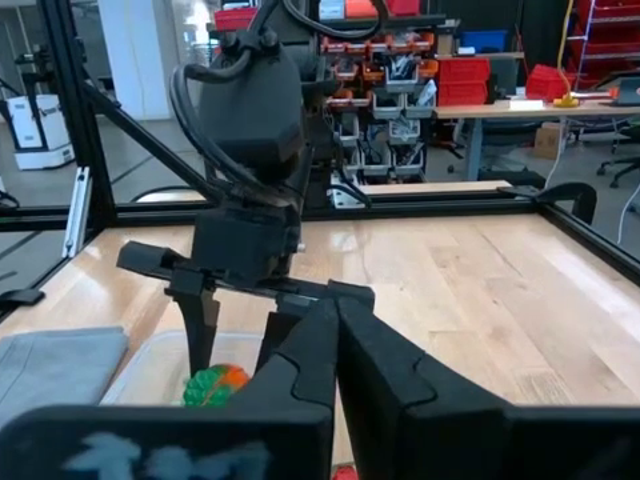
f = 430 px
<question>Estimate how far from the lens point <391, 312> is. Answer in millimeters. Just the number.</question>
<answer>466</answer>
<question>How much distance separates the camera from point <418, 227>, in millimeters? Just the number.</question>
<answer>670</answer>
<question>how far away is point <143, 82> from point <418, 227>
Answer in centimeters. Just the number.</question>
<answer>507.6</answer>
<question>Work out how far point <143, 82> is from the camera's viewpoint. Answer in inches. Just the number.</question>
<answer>191.9</answer>
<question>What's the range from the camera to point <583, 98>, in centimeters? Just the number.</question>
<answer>224.6</answer>
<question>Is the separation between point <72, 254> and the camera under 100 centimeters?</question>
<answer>Yes</answer>
